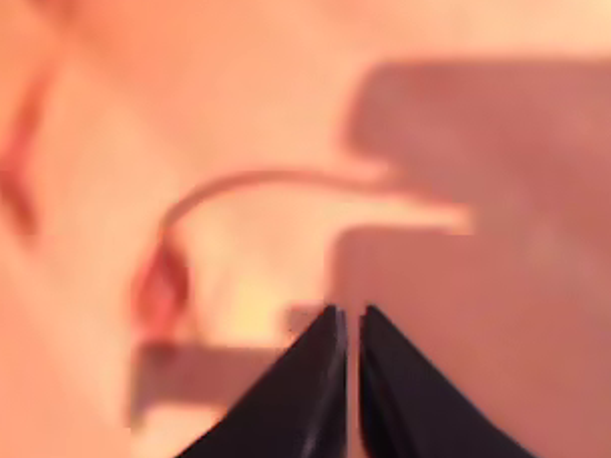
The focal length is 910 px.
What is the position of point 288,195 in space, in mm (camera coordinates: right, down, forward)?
(-4, -9, 240)

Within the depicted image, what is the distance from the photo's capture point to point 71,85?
0.872 ft

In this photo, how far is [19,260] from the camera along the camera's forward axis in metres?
0.261

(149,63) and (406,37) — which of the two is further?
(149,63)

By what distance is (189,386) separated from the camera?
0.789 ft

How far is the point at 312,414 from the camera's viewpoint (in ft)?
0.324

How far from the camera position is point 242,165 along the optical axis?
24.6 cm

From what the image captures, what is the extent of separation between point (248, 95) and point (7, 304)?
0.089 meters

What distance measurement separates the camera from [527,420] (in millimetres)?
215

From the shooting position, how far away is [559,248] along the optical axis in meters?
0.218

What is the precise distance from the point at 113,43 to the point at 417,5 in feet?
0.293

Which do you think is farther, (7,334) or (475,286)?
(7,334)

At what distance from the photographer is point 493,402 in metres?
0.218

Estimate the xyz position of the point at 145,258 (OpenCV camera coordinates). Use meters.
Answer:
(-0.043, 0.008, 0.250)

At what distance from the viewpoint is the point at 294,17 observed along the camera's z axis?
0.812 ft

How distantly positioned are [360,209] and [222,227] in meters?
0.038

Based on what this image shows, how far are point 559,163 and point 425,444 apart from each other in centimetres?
14.3

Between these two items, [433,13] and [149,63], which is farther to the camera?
[149,63]

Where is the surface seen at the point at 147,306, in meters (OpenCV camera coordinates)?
(-0.042, 0.020, 0.248)

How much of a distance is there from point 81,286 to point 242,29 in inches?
3.28
